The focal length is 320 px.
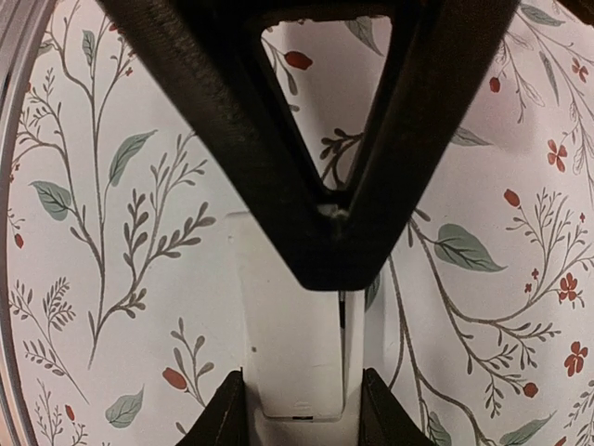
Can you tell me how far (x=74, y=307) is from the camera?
11.0 cm

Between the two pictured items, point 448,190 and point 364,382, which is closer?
point 364,382

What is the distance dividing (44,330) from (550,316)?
22.6 cm

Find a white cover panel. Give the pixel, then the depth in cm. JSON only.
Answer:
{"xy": [289, 315], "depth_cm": 7.7}

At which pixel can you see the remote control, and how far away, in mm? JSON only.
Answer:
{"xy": [354, 371], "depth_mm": 80}

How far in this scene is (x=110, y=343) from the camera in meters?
0.108

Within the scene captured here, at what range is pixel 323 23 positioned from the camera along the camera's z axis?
11.5cm

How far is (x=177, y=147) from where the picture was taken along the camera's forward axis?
4.46 inches

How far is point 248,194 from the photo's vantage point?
0.176 feet

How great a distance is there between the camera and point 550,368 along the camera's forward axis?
9.7cm

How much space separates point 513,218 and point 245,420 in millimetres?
115

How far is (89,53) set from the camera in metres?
0.121

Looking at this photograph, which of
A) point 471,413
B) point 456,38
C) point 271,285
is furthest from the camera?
point 471,413

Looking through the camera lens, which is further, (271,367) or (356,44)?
(356,44)

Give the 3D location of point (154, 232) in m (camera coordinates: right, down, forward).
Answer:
(-0.054, 0.004, 0.111)

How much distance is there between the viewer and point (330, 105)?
112 mm

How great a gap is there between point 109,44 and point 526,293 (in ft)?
0.716

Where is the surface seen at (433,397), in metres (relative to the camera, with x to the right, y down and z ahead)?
(0.051, 0.066, 0.100)

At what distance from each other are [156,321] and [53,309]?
58 millimetres
